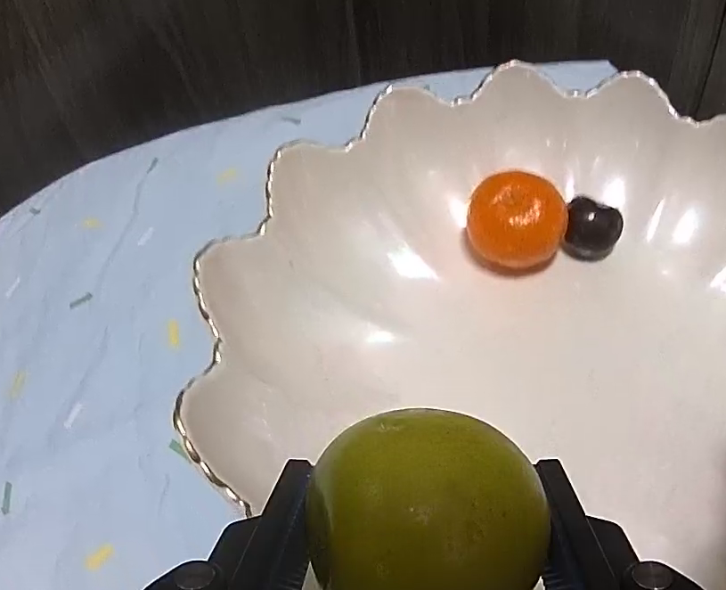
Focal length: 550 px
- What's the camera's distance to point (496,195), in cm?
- 22.8 centimetres
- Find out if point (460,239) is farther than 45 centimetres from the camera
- no
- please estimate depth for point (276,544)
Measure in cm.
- 8.1 centimetres
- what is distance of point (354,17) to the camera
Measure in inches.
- 22.4 inches
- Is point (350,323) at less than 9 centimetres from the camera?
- no
